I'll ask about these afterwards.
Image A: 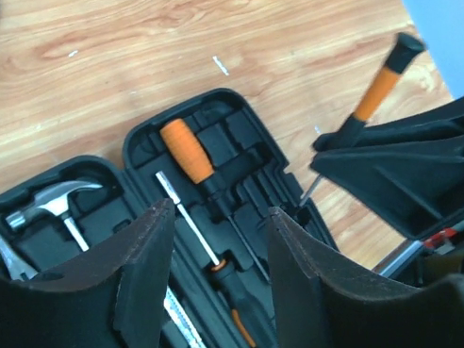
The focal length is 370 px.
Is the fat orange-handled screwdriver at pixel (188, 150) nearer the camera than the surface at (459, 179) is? no
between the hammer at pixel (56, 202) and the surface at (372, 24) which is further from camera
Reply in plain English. As for the hammer at pixel (56, 202) and the surface at (372, 24), the farther away is the surface at (372, 24).
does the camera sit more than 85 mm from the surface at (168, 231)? yes
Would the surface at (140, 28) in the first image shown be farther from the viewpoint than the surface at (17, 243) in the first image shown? yes
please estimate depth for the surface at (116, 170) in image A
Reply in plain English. The camera sees the surface at (116, 170) in image A at a depth of 304 mm.
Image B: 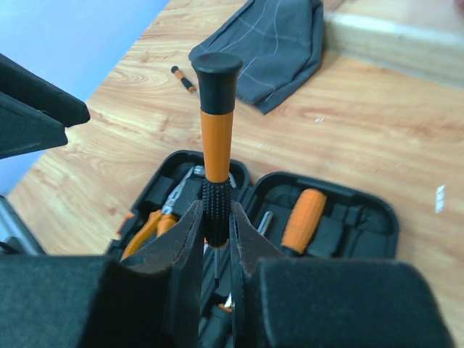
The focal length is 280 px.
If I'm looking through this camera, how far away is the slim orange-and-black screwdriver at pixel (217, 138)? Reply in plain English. The depth at the slim orange-and-black screwdriver at pixel (217, 138) is 101 mm.
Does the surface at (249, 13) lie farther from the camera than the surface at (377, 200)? yes
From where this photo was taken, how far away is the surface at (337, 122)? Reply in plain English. Looking through the camera, the surface at (337, 122) is about 341 mm away.
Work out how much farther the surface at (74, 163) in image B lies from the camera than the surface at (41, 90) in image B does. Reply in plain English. Behind the surface at (41, 90) in image B, at a greater camera distance, sits the surface at (74, 163) in image B, by 383 mm.
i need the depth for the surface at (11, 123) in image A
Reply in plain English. From the look of it, the surface at (11, 123) in image A is 306 mm from the camera.
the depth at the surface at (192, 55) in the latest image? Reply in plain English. From the look of it, the surface at (192, 55) in the latest image is 527 mm from the camera.
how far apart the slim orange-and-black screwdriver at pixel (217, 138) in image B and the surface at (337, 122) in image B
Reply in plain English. From the slim orange-and-black screwdriver at pixel (217, 138) in image B to the surface at (337, 122) in image B it is 280 mm.
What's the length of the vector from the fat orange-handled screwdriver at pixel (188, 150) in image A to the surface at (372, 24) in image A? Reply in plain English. A straight line from the fat orange-handled screwdriver at pixel (188, 150) in image A to the surface at (372, 24) in image A would be 386 mm long.
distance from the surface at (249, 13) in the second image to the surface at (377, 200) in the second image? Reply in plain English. The surface at (377, 200) in the second image lies at a distance from the surface at (249, 13) in the second image of about 421 mm.
